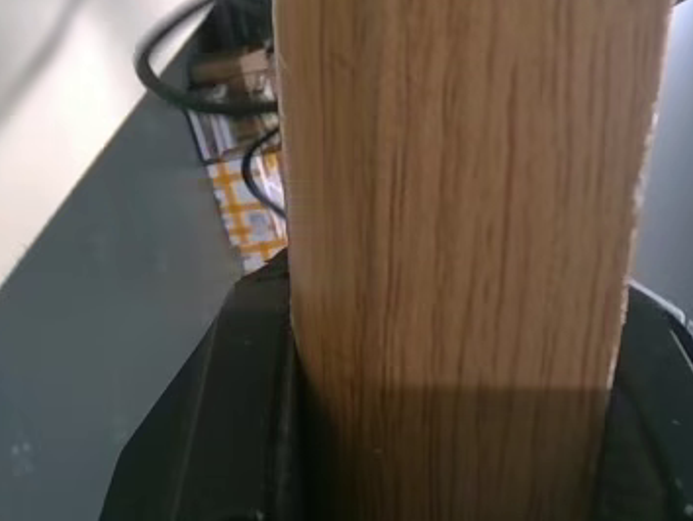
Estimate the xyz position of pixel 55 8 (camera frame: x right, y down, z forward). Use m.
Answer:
(-0.102, -0.088, 0.265)

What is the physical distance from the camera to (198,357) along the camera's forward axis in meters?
0.071

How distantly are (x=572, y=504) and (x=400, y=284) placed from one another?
2.8 centimetres

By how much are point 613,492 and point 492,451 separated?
0.010m

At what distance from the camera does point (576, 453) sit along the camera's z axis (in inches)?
2.70

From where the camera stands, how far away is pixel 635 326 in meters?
0.073

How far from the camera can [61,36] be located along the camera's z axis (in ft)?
0.875

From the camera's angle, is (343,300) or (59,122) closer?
(343,300)

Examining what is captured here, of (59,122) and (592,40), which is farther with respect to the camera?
(59,122)

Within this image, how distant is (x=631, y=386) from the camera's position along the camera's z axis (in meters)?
0.066

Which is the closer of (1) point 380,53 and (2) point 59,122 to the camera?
(1) point 380,53

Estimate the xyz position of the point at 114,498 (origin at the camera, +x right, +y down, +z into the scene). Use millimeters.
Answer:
(-18, 18, 61)

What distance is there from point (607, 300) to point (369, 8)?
0.098 feet

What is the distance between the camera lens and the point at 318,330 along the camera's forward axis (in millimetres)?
67

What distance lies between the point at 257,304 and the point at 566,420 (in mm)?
31

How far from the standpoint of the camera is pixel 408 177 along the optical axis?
2.30 inches

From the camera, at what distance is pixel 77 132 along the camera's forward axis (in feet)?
0.894

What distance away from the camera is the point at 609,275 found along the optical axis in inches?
2.41

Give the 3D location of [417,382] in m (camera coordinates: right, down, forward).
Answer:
(0.006, 0.010, 0.065)
